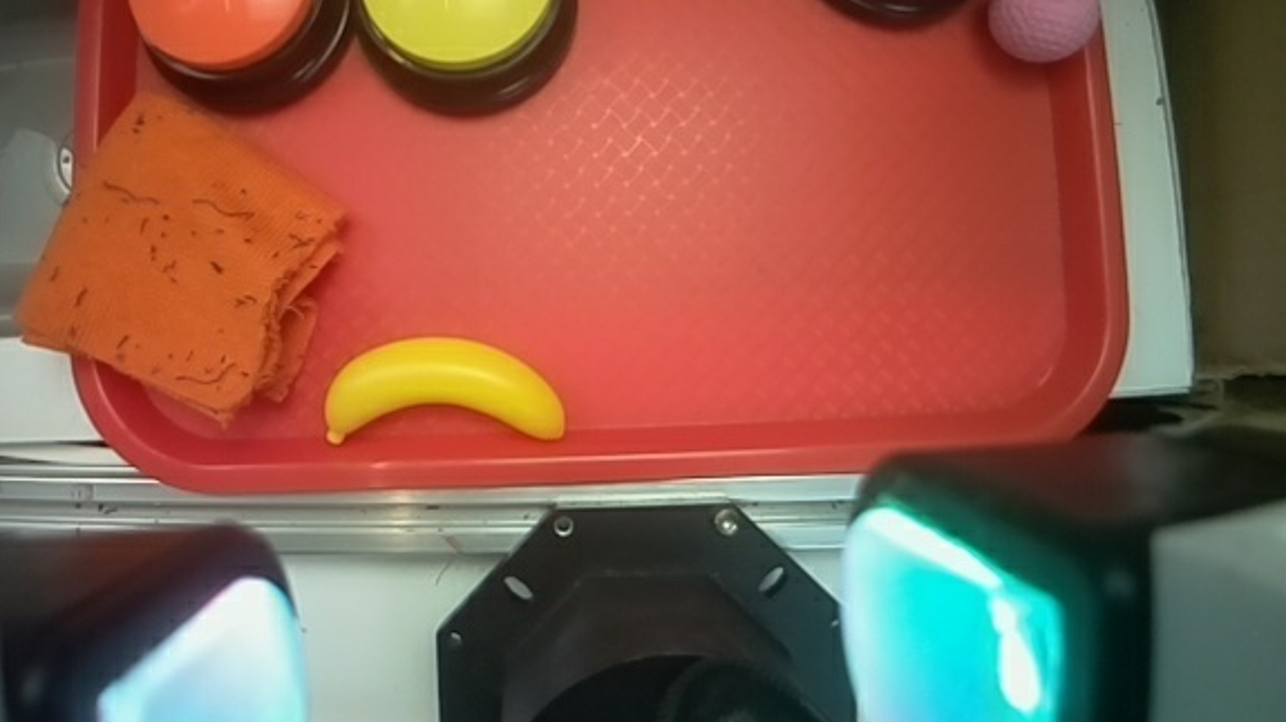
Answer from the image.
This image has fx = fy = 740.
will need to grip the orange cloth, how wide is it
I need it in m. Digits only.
0.093
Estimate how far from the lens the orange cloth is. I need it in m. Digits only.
0.247
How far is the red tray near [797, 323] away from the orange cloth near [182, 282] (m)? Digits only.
0.220
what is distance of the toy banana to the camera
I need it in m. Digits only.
0.256
